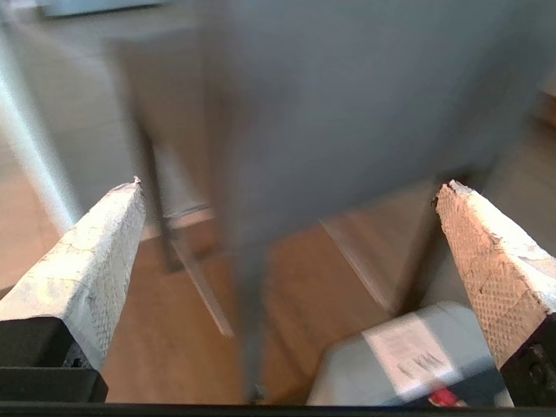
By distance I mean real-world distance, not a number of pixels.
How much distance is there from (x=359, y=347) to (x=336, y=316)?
0.322m

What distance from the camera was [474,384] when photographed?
0.567 metres

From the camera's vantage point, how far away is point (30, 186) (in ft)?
3.714

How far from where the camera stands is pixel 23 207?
1062mm

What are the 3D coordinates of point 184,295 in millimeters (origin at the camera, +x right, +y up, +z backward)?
(-227, -209, -906)

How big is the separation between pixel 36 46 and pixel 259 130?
2.042 m

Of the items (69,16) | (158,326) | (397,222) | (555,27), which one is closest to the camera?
(555,27)

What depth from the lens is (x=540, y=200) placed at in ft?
4.060

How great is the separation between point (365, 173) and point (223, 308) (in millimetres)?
651

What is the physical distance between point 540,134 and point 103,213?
69.72 inches

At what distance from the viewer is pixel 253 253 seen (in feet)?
1.141

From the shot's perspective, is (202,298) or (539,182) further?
(539,182)

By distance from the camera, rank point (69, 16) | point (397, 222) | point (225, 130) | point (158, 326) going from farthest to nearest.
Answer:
point (69, 16) > point (397, 222) > point (158, 326) > point (225, 130)

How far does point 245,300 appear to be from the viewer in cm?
40.2

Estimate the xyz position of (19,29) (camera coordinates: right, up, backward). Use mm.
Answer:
(-1326, 919, -1883)

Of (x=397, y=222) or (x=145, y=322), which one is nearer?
(x=145, y=322)

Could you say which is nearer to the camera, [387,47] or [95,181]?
[387,47]

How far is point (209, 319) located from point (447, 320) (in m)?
0.501

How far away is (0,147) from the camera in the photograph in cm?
124.5

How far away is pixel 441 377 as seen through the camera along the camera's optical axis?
1.858 feet

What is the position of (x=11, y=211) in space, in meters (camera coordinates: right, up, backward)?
(-0.764, -0.009, -1.044)

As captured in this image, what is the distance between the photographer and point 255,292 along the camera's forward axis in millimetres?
400

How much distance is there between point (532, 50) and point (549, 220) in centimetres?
102.5
